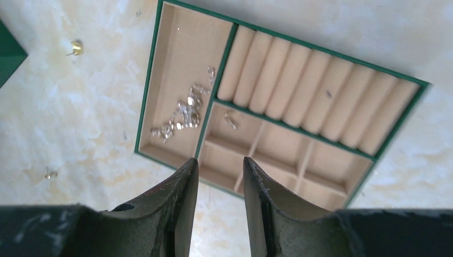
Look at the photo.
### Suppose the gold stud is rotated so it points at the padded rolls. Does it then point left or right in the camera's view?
right

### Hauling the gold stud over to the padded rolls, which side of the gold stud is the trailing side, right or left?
left

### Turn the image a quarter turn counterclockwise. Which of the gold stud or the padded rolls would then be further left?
the gold stud

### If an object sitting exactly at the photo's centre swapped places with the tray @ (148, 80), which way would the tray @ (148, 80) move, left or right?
right

